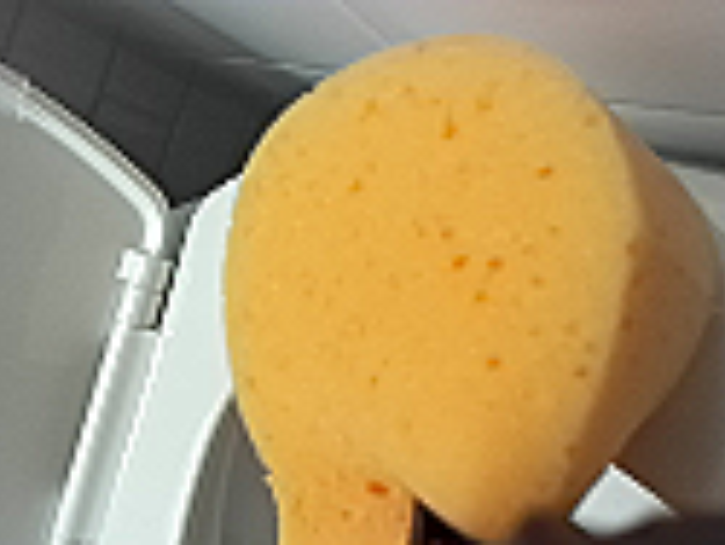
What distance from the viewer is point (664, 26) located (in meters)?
0.132

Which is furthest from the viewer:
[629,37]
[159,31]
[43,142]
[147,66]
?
[147,66]

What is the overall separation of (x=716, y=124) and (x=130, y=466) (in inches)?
12.58

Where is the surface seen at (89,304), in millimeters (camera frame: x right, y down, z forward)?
(-155, 18, 294)

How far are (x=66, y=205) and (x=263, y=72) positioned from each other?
0.548 ft

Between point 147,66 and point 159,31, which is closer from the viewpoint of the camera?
point 159,31

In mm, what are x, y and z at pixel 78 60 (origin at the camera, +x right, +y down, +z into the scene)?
(-281, -210, 512)

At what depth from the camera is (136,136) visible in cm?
55.6

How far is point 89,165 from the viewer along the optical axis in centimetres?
28.3

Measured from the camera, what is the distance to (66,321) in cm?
28.9

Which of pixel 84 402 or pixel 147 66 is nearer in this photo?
pixel 84 402

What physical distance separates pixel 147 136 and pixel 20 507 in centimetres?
39.4

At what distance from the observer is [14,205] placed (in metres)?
0.268

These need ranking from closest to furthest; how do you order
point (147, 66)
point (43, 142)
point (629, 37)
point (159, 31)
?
1. point (629, 37)
2. point (43, 142)
3. point (159, 31)
4. point (147, 66)

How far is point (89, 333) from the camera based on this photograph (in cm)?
29.6

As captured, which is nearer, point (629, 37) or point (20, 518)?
point (629, 37)

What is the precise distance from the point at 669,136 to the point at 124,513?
32.4 centimetres

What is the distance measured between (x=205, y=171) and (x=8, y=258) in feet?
1.140

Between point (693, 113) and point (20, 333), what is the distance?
1.071 feet

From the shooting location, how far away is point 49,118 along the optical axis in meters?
0.263

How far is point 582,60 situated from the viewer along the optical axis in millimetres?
166

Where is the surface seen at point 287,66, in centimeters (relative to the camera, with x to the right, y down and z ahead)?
(-4.8, -13.3, 33.1)

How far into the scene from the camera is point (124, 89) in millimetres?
540
